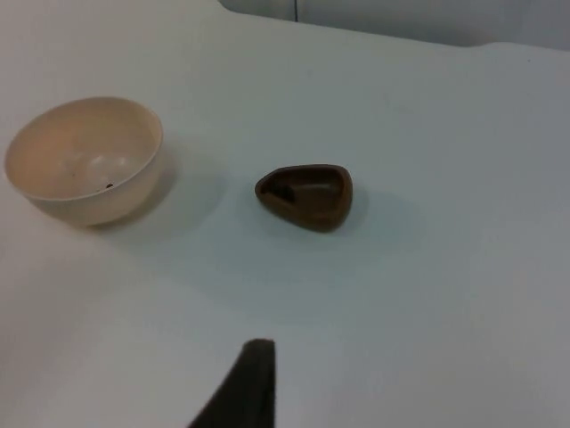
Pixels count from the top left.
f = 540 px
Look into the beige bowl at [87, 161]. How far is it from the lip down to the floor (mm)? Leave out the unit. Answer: 63
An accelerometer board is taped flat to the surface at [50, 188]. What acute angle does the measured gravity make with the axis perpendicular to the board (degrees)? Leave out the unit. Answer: 57
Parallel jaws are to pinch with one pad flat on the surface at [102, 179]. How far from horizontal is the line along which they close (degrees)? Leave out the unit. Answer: 83
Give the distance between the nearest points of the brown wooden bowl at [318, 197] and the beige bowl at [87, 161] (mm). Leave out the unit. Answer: 87
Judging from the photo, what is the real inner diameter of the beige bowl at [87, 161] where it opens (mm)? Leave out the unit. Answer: 136
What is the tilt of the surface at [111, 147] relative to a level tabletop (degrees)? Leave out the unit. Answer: 59
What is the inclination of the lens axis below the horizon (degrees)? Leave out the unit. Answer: 47
